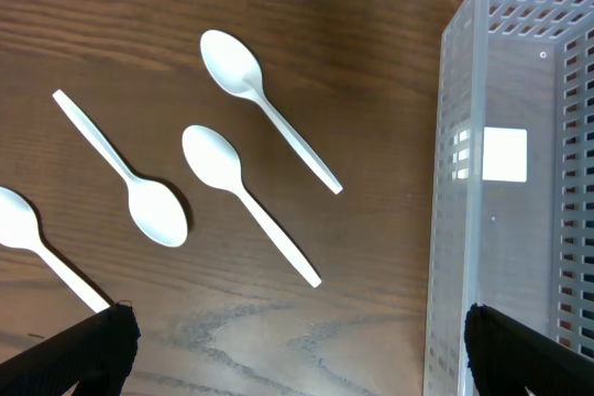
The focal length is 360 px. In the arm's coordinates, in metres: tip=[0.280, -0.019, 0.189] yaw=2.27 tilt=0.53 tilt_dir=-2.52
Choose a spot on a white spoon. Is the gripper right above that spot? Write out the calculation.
White spoon: pixel (7, 215)
Going straight down, the gripper lands at: (285, 257)
Gap right in the image ≈ -0.229 m
Gap up in the image ≈ 0.033 m
Image right, in the arm's axes = (cos(yaw), sin(yaw)) = (cos(2.27), sin(2.27)) = (-0.644, 0.765)
Image up, in the arm's axes = (-sin(yaw), cos(yaw)) = (-0.765, -0.644)
Move = gap right * image right + gap up * image up = -0.229 * (-0.644, 0.765) + 0.033 * (-0.765, -0.644) = (0.122, -0.196) m
Goal = tip + move = (0.280, -0.019) + (0.122, -0.196) = (0.402, -0.215) m
Distance to move = sqrt(0.122^2 + (-0.196)^2) = 0.231 m
Lined up (within 0.02 m)? 0.231 >= 0.02, so no
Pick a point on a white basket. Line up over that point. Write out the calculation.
White basket: pixel (540, 232)
Going straight down, the gripper lands at: (285, 257)
Gap right in the image ≈ 0.215 m
Gap up in the image ≈ 0.023 m
Image right, in the arm's axes = (cos(yaw), sin(yaw)) = (cos(2.27), sin(2.27)) = (-0.644, 0.765)
Image up, in the arm's axes = (-sin(yaw), cos(yaw)) = (-0.765, -0.644)
Move = gap right * image right + gap up * image up = 0.215 * (-0.644, 0.765) + 0.023 * (-0.765, -0.644) = (-0.156, 0.150) m
Goal = tip + move = (0.280, -0.019) + (-0.156, 0.150) = (0.124, 0.131) m
Distance to move = sqrt((-0.156)^2 + 0.150^2) = 0.216 m
Already lined up (within 0.02 m)? 0.216 >= 0.02, so no
